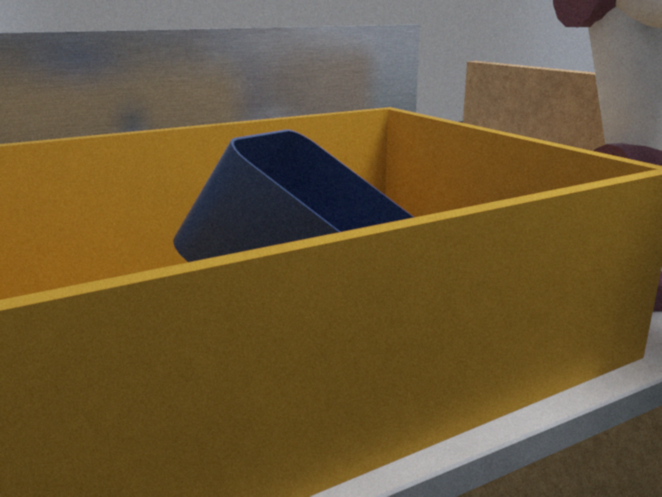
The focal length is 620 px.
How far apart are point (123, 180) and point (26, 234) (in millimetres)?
110

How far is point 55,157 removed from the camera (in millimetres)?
622

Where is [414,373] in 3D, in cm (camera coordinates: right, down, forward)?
(5.5, 8.3, 41.1)

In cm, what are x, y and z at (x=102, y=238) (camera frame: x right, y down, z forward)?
(-24.6, -1.0, 67.0)

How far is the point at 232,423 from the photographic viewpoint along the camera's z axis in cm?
34.9

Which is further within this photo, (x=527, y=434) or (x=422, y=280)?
(x=527, y=434)

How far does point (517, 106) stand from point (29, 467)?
81.9cm

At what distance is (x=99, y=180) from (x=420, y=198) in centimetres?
37.5

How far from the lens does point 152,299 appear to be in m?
0.302

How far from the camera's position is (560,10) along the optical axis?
68.4cm

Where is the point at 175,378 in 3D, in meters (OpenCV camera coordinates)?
(-0.081, 0.067, 0.322)

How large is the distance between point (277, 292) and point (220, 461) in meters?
0.104

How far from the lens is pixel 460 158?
69.8 centimetres

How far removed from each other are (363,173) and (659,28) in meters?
0.365

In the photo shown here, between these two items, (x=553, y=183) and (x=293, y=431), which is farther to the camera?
(x=553, y=183)

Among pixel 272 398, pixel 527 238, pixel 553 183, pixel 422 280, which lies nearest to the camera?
pixel 272 398

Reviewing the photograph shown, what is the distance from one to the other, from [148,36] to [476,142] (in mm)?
526

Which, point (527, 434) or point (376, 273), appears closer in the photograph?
point (376, 273)

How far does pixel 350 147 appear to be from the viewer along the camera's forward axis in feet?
2.595

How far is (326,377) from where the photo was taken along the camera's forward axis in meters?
0.373

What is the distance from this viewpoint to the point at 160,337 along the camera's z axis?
31.0 centimetres

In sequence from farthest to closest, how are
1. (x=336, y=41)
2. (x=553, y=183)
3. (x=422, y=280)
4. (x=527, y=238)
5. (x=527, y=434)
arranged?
(x=336, y=41), (x=553, y=183), (x=527, y=434), (x=527, y=238), (x=422, y=280)

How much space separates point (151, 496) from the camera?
337 mm
